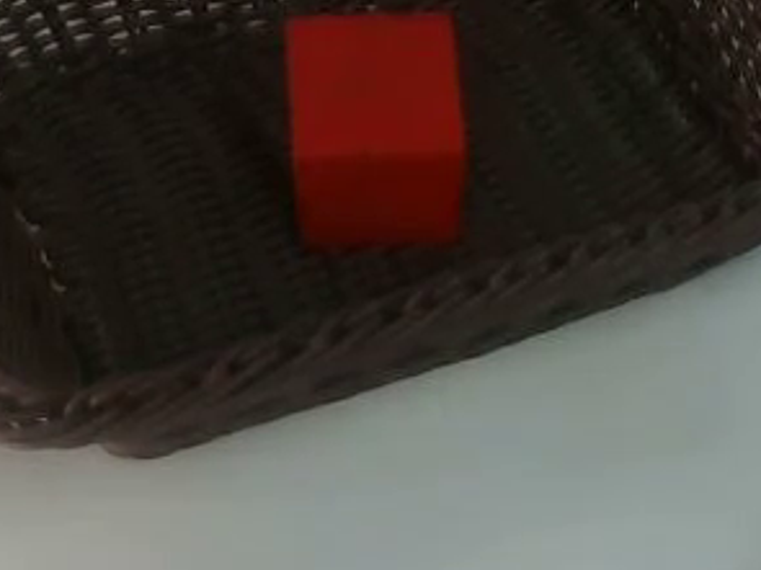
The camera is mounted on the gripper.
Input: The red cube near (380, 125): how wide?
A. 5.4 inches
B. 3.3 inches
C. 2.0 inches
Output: C
